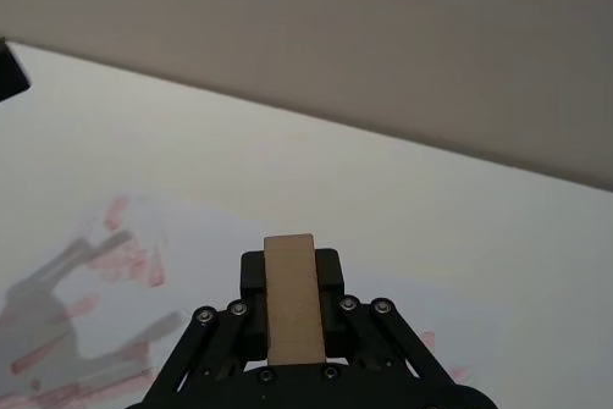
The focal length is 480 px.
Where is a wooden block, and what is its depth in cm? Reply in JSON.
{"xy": [296, 333], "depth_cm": 14.0}
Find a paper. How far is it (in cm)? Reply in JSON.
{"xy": [71, 346], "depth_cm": 28.9}
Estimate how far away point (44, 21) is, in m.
0.58
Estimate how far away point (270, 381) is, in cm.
10.8
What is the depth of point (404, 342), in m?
0.13
